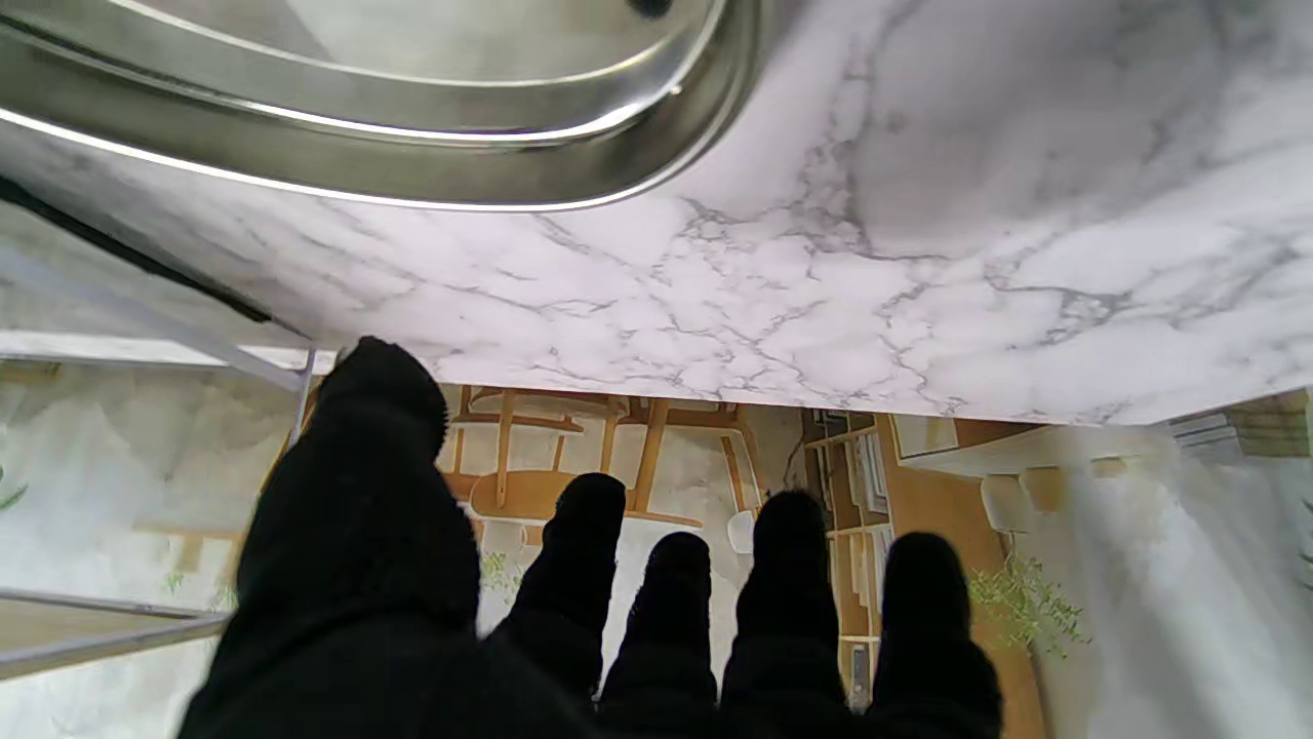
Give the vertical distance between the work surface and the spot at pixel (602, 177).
Its height is 18 millimeters.
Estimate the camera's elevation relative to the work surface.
It's 104 millimeters up.
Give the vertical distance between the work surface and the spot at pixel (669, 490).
It's 56 millimeters up.
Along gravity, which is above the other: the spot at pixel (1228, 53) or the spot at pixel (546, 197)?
The spot at pixel (546, 197) is higher.
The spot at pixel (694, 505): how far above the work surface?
It's 72 millimeters up.
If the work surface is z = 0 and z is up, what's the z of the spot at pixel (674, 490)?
Its height is 56 millimeters.
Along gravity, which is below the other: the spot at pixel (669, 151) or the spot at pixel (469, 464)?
The spot at pixel (669, 151) is lower.
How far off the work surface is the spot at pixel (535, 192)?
It's 20 millimeters up.
